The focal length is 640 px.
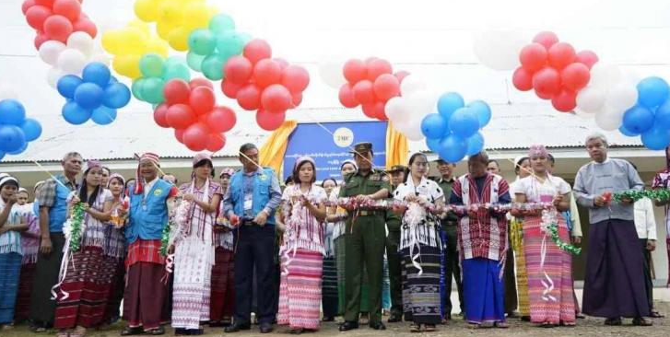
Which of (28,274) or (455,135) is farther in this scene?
(28,274)

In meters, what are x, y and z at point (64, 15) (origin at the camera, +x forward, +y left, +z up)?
(6.47, 2.70, 1.53)

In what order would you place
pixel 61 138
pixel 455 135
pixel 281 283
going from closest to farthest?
pixel 455 135, pixel 281 283, pixel 61 138

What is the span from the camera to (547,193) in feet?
18.7

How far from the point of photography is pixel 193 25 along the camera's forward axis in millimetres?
6121

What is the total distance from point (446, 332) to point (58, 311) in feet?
11.3

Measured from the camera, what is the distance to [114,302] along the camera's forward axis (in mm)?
6754

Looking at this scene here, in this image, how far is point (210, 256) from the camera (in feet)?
19.2

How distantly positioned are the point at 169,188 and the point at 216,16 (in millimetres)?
1683

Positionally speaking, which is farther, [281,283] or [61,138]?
[61,138]

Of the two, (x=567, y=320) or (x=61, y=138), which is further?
(x=61, y=138)

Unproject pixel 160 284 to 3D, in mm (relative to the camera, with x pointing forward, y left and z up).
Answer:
(5715, 1533, -1018)

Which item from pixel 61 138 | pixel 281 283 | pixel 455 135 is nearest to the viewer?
pixel 455 135

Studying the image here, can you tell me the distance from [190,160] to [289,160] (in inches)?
83.3

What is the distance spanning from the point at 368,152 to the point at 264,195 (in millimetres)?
1026

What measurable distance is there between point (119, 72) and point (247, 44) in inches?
52.7

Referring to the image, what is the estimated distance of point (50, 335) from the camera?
6030mm

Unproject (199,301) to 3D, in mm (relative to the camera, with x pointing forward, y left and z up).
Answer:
(5681, 1187, -1167)

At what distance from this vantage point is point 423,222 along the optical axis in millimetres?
5586

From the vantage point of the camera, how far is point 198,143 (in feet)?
20.1

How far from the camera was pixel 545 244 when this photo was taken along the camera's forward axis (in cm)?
561

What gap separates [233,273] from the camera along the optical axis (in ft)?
21.3

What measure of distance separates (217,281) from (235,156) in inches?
201
